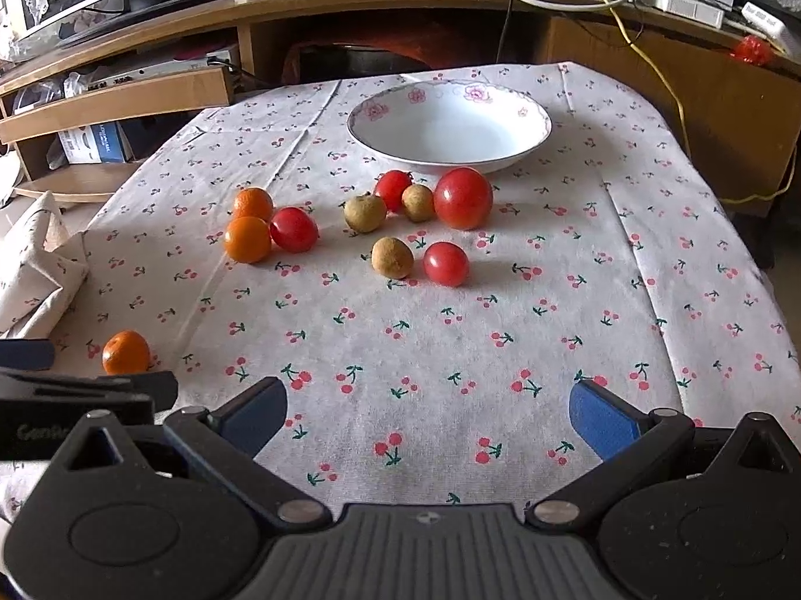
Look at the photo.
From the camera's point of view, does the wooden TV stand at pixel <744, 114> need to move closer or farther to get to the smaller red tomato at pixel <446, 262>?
Closer

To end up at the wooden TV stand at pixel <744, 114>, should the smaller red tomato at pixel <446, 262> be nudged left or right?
Right

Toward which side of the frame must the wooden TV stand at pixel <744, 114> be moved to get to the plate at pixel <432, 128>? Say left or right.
Left

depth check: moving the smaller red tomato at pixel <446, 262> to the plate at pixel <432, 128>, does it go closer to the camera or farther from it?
Farther

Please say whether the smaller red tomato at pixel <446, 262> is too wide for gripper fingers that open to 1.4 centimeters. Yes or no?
Yes

